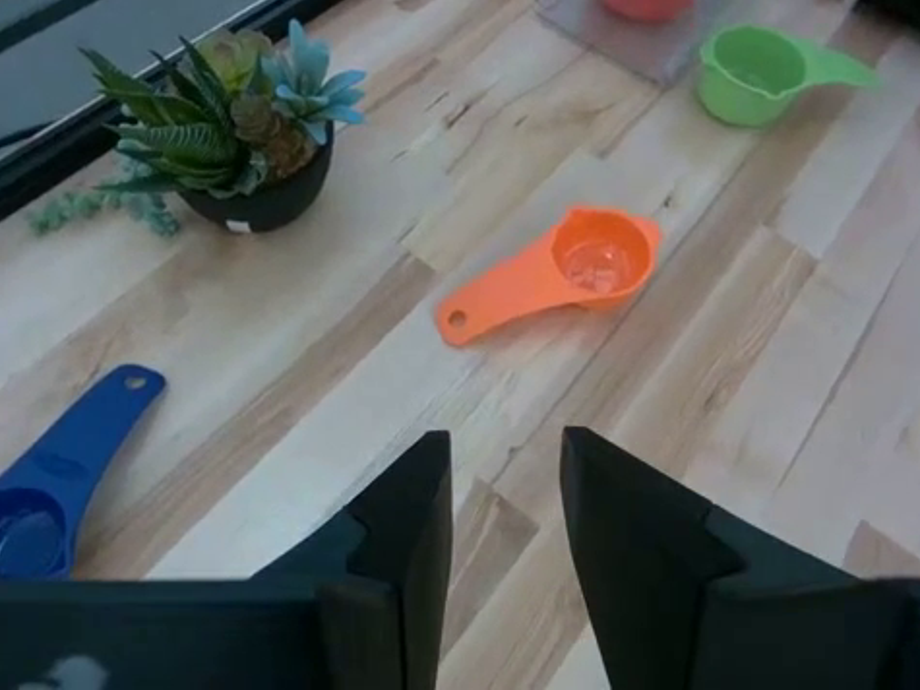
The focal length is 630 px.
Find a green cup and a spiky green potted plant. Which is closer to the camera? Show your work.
Green cup: at (766, 62), depth ≈ 46.4 cm
Spiky green potted plant: at (229, 134), depth ≈ 30.2 cm
Depths: 30.2 < 46.4
Closer to the camera: spiky green potted plant
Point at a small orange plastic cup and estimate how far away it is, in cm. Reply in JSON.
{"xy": [585, 266], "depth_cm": 38.7}
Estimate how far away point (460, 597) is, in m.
0.30
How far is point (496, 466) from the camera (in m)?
0.33
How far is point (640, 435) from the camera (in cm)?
34.8
